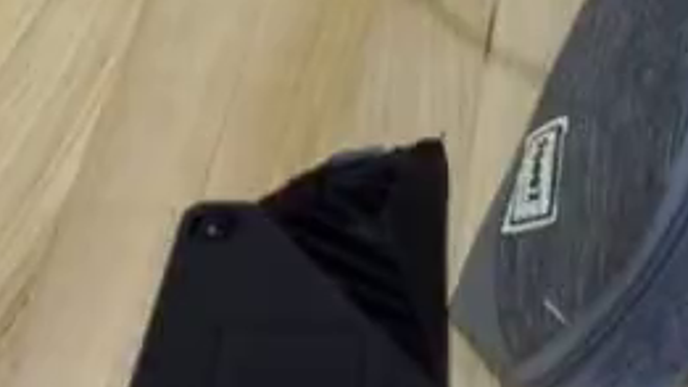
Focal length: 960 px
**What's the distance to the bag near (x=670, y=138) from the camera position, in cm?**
24.4 centimetres

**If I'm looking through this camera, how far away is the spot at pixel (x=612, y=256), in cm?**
25.2 centimetres

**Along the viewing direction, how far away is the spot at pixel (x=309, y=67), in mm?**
369 millimetres

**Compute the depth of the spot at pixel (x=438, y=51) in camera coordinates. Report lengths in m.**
0.372 metres

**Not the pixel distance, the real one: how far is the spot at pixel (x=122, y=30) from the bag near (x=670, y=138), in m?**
0.224 metres

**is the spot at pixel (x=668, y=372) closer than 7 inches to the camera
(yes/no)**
no

